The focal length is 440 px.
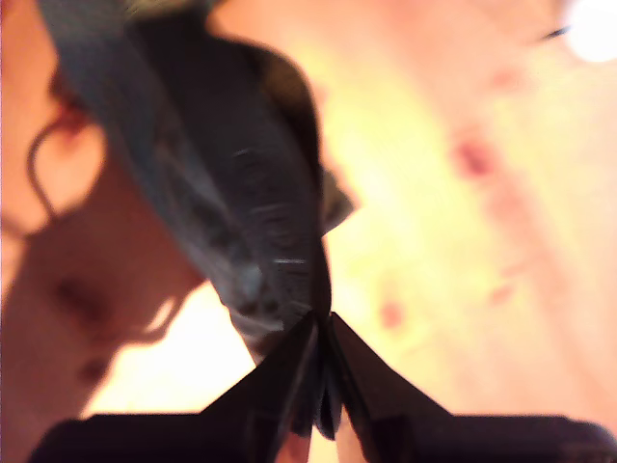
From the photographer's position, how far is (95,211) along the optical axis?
0.279 meters

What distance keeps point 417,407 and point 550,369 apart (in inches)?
15.34

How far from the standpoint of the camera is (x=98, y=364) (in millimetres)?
280

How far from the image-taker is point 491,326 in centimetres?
38.0

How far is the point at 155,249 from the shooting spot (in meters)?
0.291

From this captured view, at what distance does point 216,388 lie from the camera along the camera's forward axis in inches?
11.95

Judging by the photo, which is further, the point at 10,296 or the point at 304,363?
the point at 10,296

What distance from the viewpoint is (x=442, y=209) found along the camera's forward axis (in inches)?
14.30

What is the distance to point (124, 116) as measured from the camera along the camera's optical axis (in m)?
0.279

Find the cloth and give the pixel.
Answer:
(240, 193)

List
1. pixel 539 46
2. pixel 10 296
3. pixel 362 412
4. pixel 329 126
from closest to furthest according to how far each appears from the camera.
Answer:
pixel 362 412, pixel 10 296, pixel 329 126, pixel 539 46

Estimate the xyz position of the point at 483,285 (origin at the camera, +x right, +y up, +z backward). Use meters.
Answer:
(0.145, -0.046, -0.377)

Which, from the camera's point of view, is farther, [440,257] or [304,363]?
[440,257]

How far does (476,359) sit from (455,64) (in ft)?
0.817

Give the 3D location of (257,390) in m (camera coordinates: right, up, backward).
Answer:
(-0.011, -0.031, -0.086)

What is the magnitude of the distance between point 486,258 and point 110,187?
29.9 centimetres

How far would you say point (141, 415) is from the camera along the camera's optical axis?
0.058 meters

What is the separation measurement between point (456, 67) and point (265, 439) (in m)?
0.367
